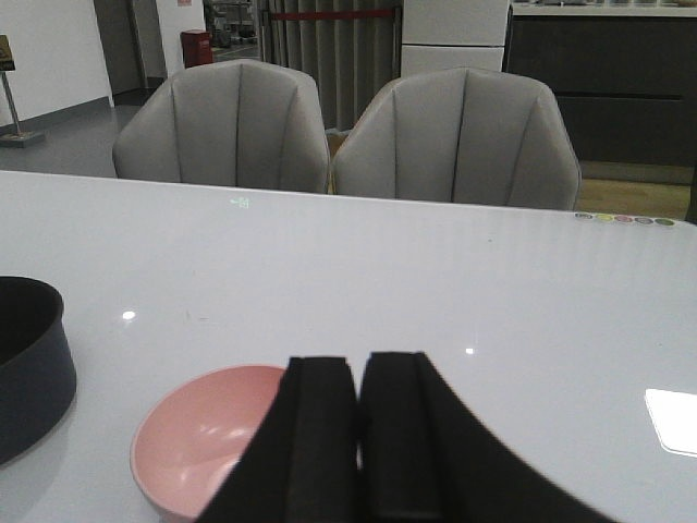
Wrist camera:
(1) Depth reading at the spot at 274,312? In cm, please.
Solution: 59.5
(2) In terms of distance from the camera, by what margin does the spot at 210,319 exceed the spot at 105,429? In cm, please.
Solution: 14.4
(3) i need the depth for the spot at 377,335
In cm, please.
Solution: 55.3
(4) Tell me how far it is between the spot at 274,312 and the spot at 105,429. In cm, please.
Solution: 21.0
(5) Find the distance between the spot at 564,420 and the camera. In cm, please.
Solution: 44.5
